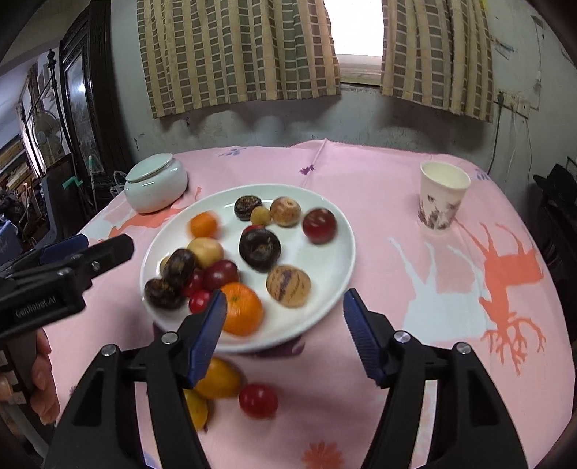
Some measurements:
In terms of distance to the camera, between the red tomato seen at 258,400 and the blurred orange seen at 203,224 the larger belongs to the blurred orange.
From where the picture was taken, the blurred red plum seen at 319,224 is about 10.0 in away.
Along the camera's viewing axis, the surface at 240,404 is 5.2 in out.
